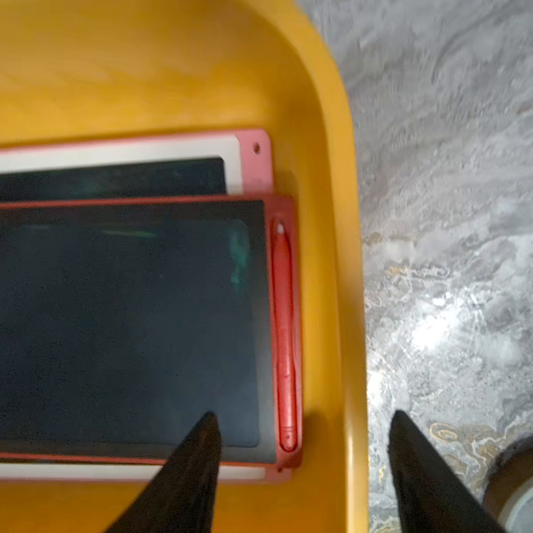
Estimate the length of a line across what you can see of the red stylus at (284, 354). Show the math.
True span: about 12.1 cm
Edge pixels: (280, 221), (288, 451)
Span in the image = sqrt((288 - 280)^2 + (451 - 221)^2) = 230 px
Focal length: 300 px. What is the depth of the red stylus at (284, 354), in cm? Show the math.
Depth = focal length * true span / span in the image = 300 * 12.1 / 230 = 15.8 cm
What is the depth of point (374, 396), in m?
0.17
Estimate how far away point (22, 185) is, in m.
0.16
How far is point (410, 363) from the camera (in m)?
0.17
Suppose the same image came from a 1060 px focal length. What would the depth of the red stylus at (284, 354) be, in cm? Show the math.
Depth = focal length * true span / span in the image = 1060 * 12.1 / 230 = 55.8 cm
